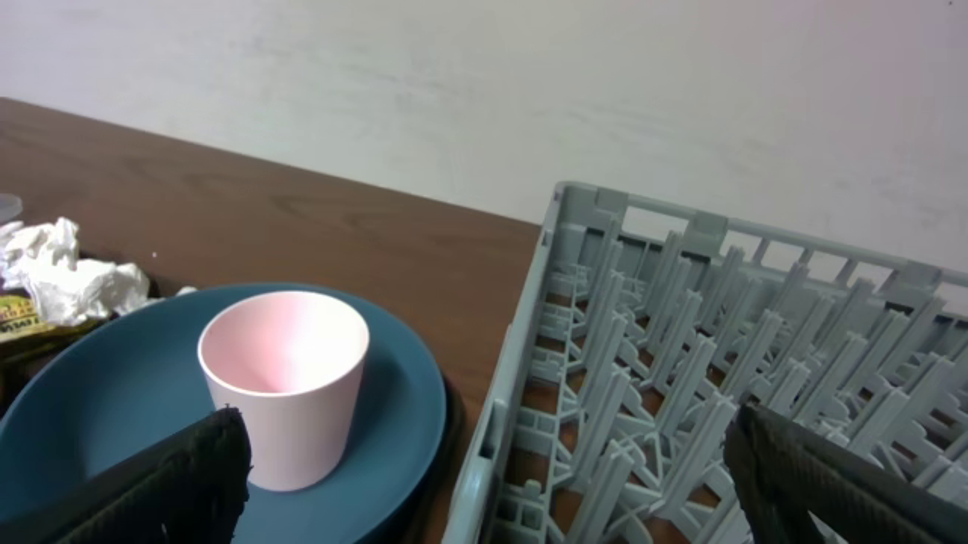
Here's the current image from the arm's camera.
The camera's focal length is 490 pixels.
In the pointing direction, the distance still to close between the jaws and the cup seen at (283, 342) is 153 mm.
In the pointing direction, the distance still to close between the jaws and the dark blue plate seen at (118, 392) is 142 mm.
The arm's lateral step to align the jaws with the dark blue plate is 199 mm to the left.
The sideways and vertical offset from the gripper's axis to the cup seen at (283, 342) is 107 mm to the left and 75 mm down.
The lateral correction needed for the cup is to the left.
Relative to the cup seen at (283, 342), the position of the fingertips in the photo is lower.
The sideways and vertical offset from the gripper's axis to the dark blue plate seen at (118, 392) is 199 mm to the left and 101 mm down.
